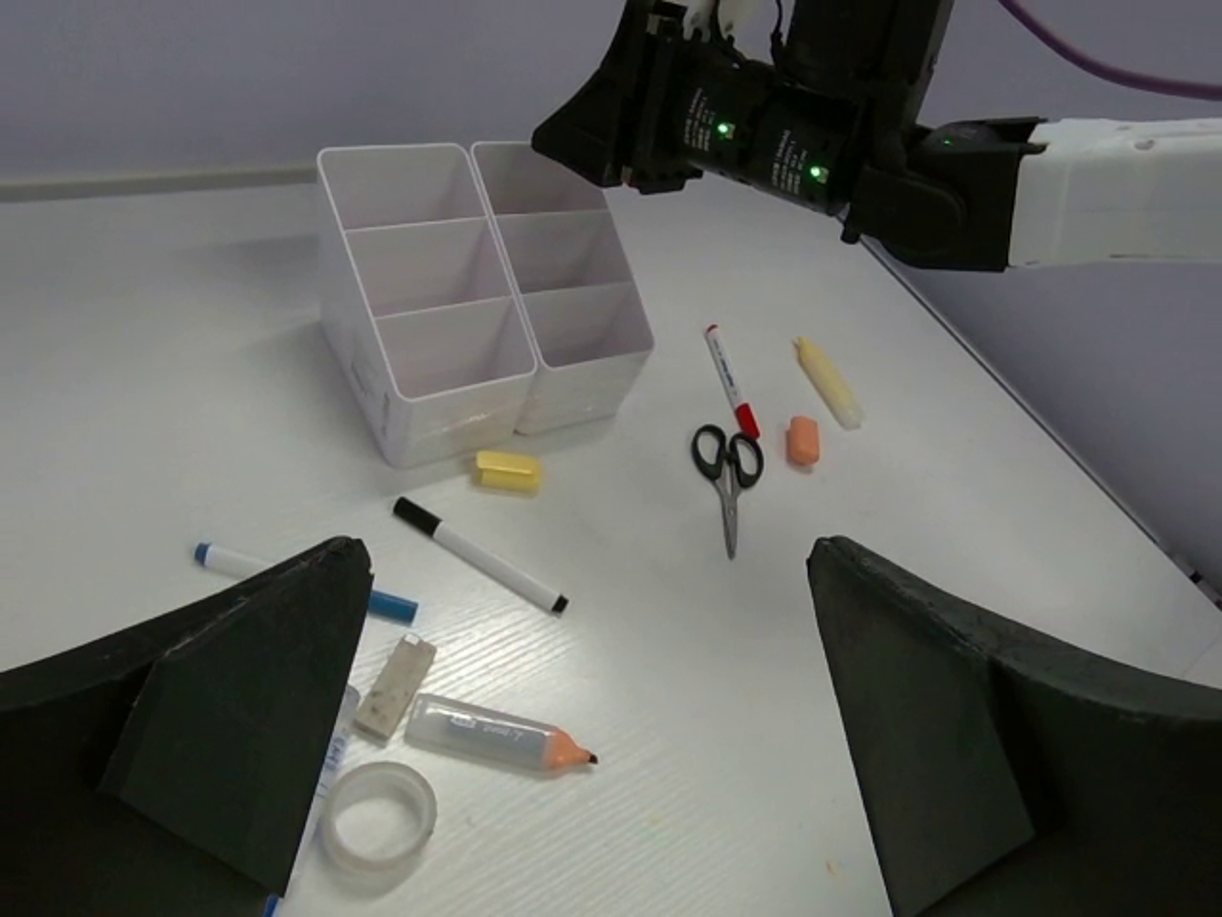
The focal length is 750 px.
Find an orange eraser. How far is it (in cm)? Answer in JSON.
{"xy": [804, 430], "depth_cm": 60.9}
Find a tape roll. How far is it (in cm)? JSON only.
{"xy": [371, 851], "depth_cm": 34.9}
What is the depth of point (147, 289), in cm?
49.8
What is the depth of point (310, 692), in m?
0.122
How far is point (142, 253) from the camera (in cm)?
51.6
